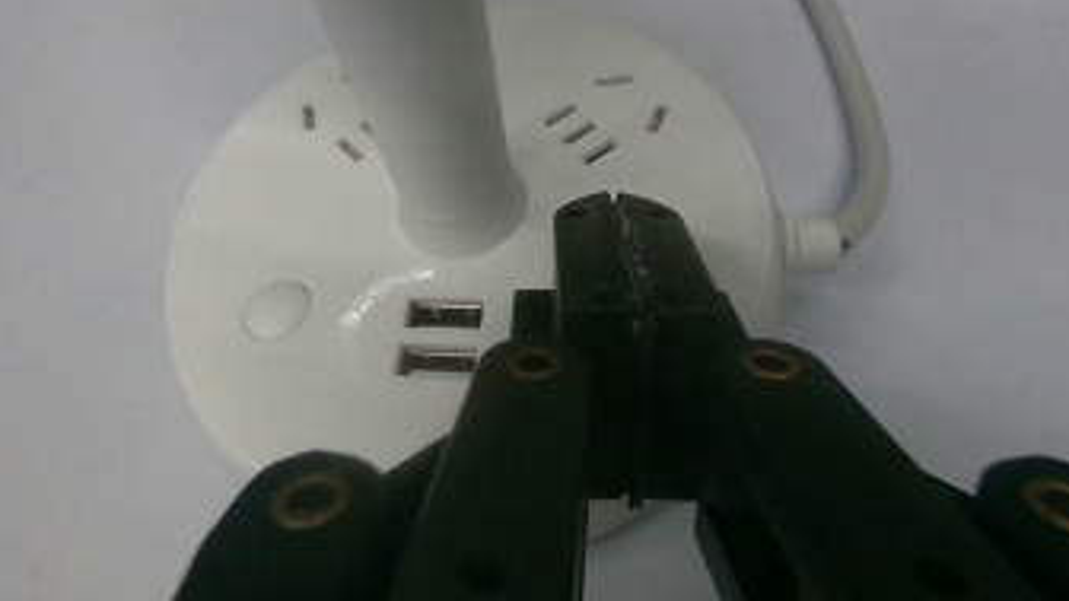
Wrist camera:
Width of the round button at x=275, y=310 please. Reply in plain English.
Looks like 12 millimetres.
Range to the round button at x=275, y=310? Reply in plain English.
Somewhere near 123 millimetres.
